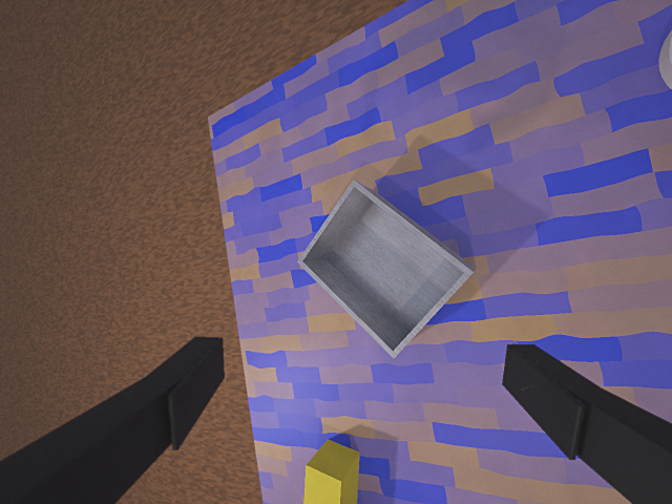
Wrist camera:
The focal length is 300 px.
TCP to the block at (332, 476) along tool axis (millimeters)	206
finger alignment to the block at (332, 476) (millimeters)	left 15, down 266
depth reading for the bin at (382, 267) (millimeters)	374
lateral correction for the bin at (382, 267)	right
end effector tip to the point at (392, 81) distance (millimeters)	371
